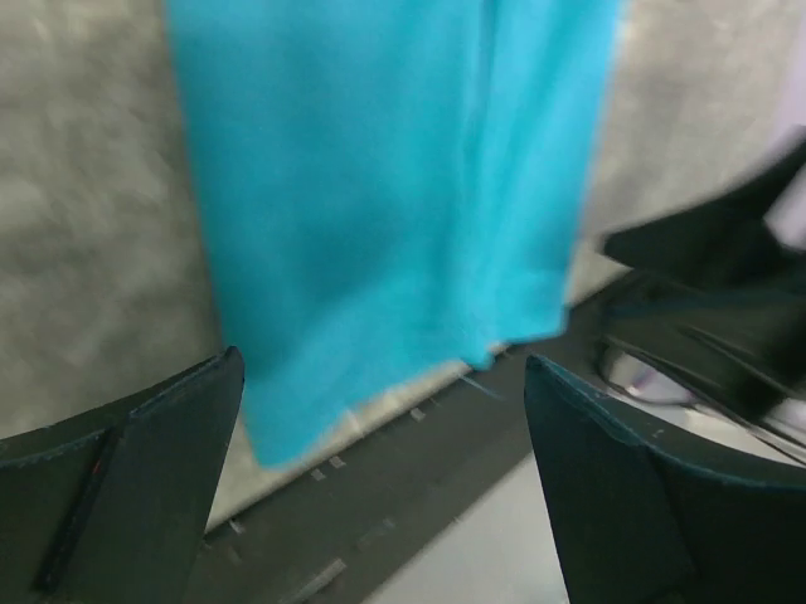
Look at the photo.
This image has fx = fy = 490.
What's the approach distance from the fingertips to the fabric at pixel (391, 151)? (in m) 0.085 m
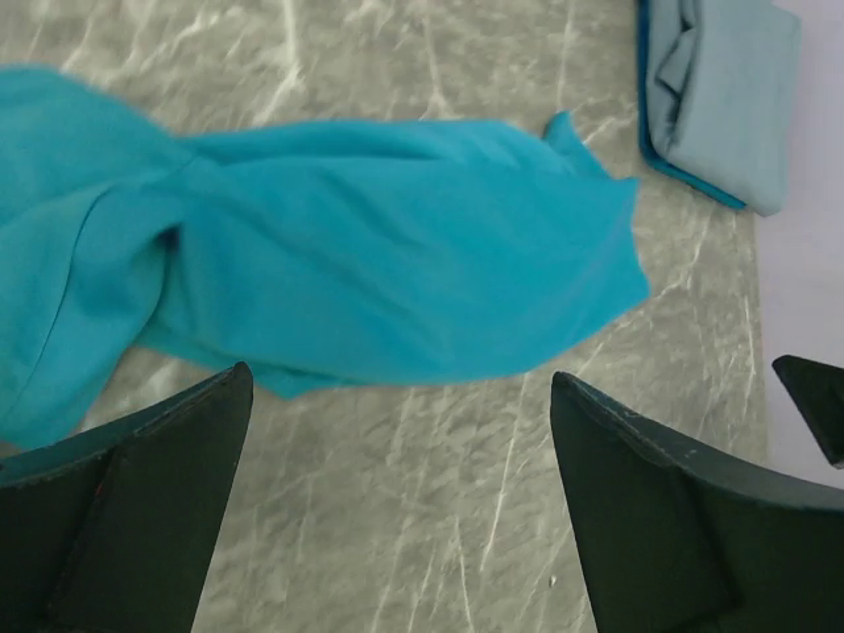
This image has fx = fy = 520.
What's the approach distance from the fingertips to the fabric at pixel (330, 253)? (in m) 0.138 m
